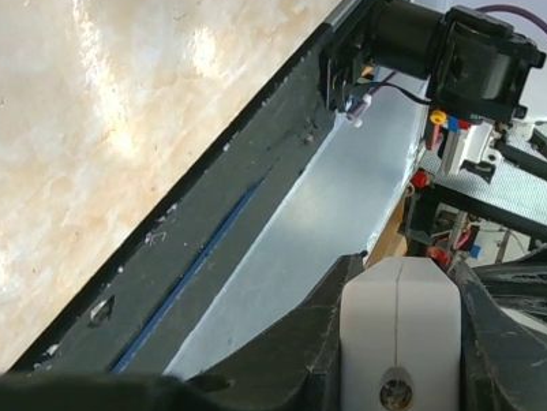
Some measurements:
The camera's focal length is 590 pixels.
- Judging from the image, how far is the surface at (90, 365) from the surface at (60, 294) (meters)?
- Roughly 0.063 m.
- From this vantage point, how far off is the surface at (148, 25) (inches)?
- About 10.7 in.
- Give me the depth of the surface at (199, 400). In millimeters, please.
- 43 mm from the camera.
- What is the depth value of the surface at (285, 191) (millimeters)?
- Depth: 501 mm.
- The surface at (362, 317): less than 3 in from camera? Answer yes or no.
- No.
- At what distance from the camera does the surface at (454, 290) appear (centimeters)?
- Its depth is about 9.1 cm.
